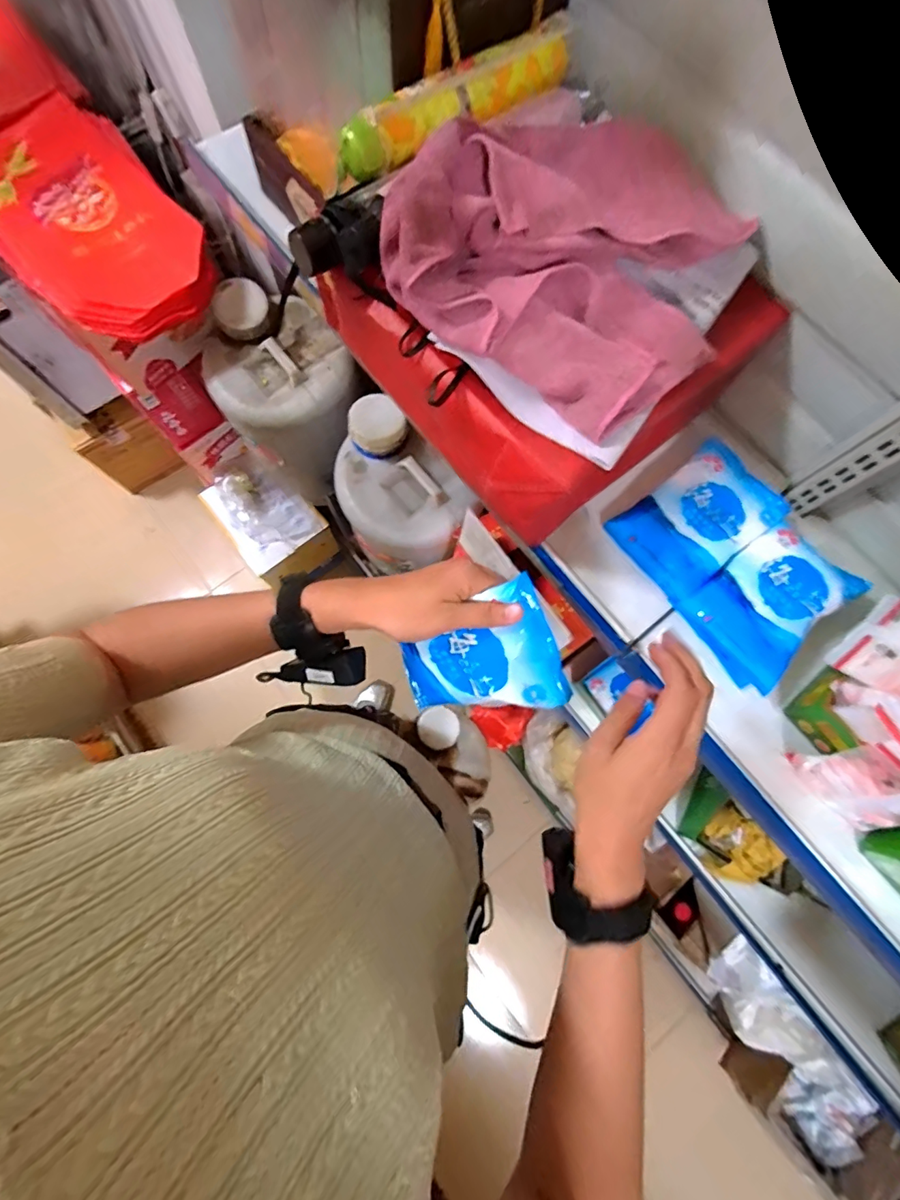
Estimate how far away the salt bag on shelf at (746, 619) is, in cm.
50.6
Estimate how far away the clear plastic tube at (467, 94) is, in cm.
42.4
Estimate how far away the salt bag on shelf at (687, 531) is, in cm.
53.1
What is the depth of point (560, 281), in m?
0.377
